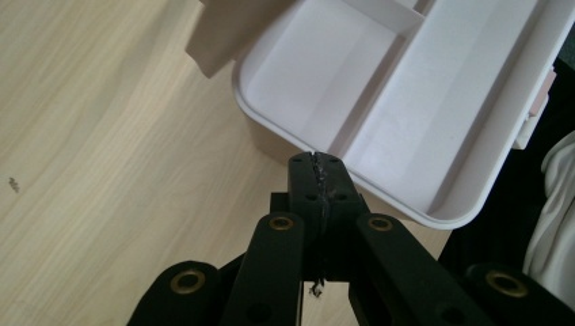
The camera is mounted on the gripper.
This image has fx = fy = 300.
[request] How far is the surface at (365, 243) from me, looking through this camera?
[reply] 6.8 cm.
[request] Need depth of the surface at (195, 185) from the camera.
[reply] 28.2 cm.
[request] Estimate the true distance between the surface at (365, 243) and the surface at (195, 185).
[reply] 23.8 cm.
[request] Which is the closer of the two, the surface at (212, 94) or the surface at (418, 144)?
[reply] The surface at (418, 144).
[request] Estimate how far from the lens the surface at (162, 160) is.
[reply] 28.2 cm.
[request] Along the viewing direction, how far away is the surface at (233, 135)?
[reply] 29.0 cm.
